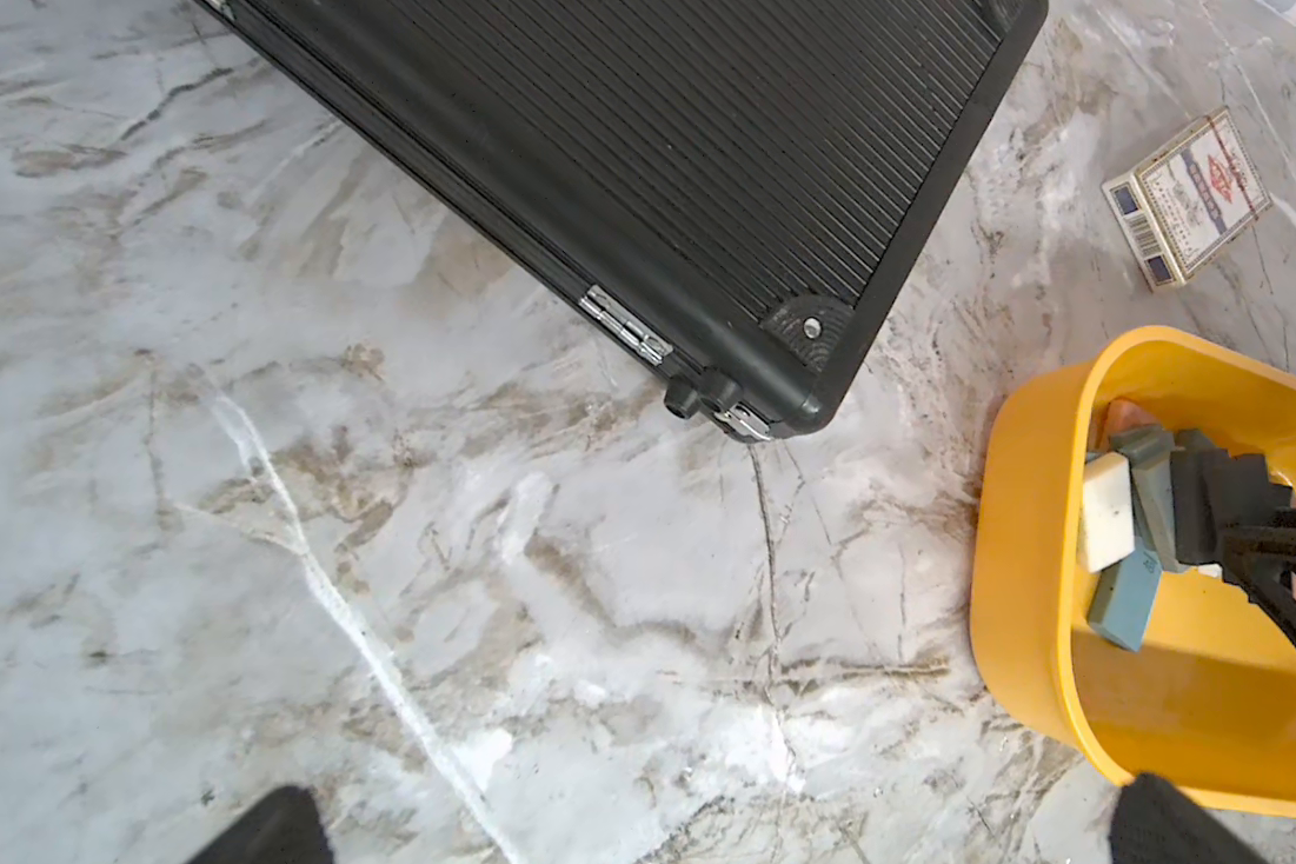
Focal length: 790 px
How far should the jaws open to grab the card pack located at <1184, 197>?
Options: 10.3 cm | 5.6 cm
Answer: 5.6 cm
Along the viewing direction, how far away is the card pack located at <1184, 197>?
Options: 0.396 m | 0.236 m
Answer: 0.396 m
